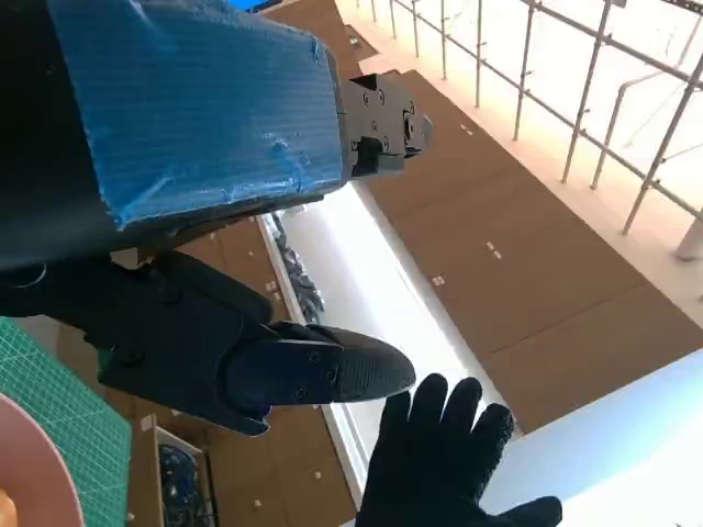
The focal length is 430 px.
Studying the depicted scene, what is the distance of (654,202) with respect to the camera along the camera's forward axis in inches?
101.40

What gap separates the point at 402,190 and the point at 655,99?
160.1cm

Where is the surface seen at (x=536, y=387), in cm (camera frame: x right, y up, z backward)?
(81.7, -52.9, -187.8)

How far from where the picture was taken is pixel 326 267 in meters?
2.62

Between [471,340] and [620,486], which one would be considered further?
[471,340]

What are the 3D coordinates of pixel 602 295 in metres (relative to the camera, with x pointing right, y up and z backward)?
(1.203, -0.141, -2.038)

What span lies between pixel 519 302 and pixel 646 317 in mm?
549

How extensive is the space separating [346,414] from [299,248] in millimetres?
1119

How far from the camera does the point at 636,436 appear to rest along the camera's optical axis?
3.056 feet

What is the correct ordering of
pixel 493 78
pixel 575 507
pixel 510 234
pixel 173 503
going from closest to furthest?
pixel 575 507
pixel 173 503
pixel 510 234
pixel 493 78

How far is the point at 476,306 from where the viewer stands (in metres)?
2.15

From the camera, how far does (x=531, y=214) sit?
7.801 ft

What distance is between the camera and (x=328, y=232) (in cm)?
277.4

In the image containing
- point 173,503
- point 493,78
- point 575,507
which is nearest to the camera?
point 575,507

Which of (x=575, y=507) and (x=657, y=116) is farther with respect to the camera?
(x=657, y=116)

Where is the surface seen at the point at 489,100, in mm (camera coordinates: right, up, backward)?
(1111, 1325, -3422)

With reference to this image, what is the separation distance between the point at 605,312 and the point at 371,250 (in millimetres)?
1253

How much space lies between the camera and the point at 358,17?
452.6 centimetres

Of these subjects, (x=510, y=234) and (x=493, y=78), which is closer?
(x=510, y=234)

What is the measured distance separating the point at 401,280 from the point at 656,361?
1.22m

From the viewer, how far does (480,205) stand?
8.135ft

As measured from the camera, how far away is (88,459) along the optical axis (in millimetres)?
465

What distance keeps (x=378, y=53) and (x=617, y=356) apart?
3.40m
